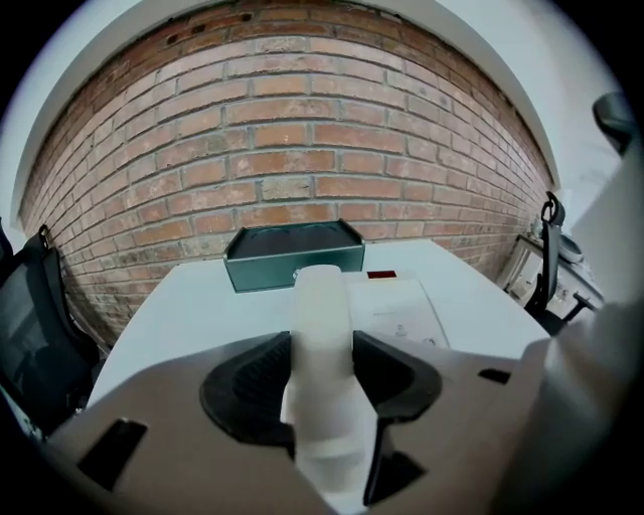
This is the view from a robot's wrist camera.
the small red label depth: 7.2 inches
distance from camera to point (333, 143): 11.4 inches
pixel of the black box: (294, 254)
measured depth of the brick wall at (293, 132): 10.4 inches
